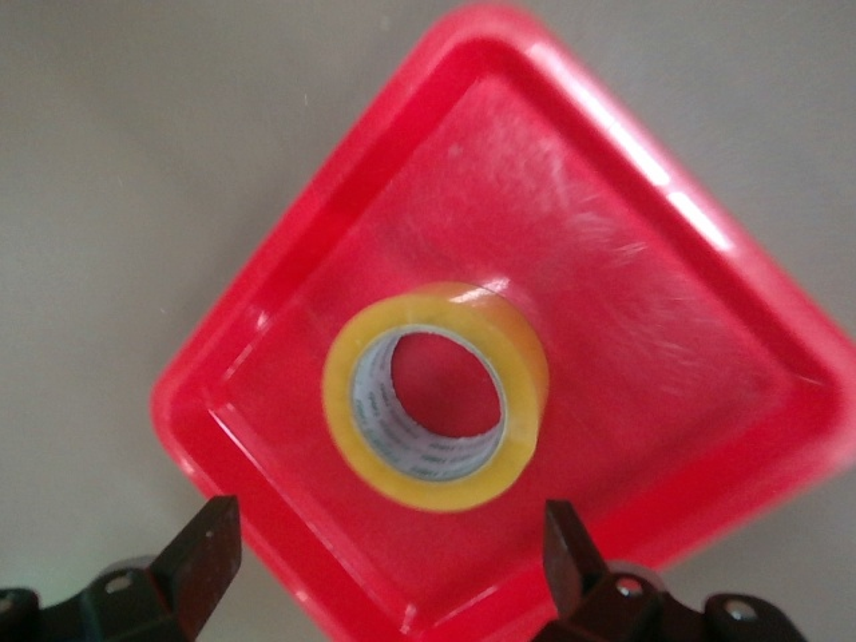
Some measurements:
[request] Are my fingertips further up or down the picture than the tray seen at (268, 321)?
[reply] down
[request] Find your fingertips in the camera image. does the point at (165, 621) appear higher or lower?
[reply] lower
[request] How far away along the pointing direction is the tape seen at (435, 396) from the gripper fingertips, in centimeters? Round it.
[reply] approximately 14 cm
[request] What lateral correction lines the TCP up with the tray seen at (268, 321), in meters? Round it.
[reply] left: 0.09 m
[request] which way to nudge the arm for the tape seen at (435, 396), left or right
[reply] right
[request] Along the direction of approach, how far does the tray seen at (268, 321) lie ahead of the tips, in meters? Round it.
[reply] approximately 0.17 m
